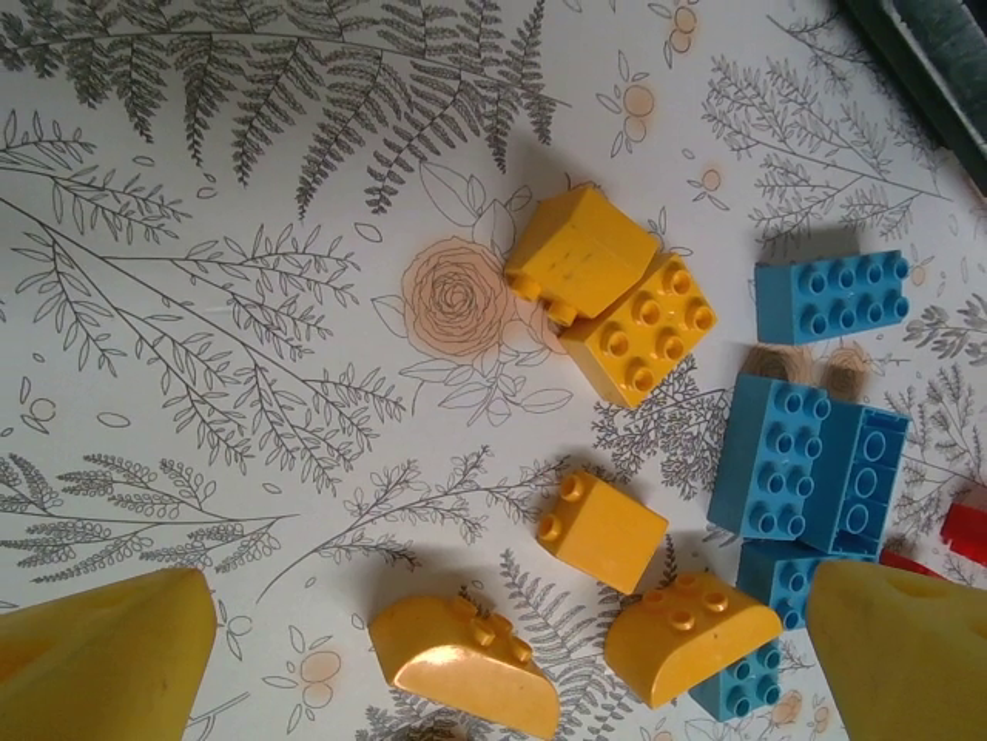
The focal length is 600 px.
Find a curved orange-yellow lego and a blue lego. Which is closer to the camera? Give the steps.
Curved orange-yellow lego: at (457, 656), depth: about 17.9 cm
Blue lego: at (821, 300), depth: about 23.7 cm
Comparison: 17.9 < 23.7
Closer: curved orange-yellow lego
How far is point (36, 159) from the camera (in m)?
0.153
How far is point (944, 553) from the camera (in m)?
0.319
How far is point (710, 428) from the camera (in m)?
0.248
